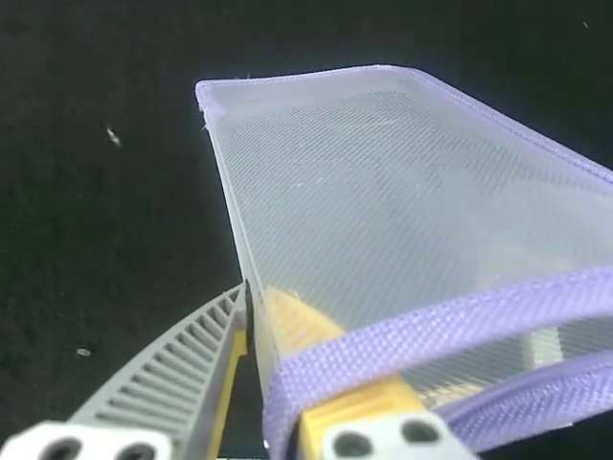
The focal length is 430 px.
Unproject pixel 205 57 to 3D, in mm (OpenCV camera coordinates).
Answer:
(-53, -97, 255)

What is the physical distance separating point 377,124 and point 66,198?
18.3 centimetres

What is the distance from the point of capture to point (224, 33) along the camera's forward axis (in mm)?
256

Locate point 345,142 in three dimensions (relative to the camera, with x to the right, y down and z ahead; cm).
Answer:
(2.7, -4.5, 23.9)

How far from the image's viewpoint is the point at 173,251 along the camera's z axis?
9.88 inches

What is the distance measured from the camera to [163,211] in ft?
0.822

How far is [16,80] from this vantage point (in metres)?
0.254

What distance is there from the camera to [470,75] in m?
0.272

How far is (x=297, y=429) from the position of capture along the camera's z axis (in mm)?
83

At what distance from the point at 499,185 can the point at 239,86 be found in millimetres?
156

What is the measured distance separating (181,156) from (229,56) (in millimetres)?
66

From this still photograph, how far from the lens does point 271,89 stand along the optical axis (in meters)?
0.255

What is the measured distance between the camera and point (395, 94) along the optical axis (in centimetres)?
26.2

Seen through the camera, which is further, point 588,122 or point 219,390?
point 588,122

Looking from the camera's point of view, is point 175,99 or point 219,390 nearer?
point 219,390

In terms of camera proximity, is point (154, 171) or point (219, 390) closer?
point (219, 390)

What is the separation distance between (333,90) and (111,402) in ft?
0.716

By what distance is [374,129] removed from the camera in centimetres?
24.6

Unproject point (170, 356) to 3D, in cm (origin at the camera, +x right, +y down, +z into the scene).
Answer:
(-2.8, 2.9, 9.6)

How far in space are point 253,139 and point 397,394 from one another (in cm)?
17.8

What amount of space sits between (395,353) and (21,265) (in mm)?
241
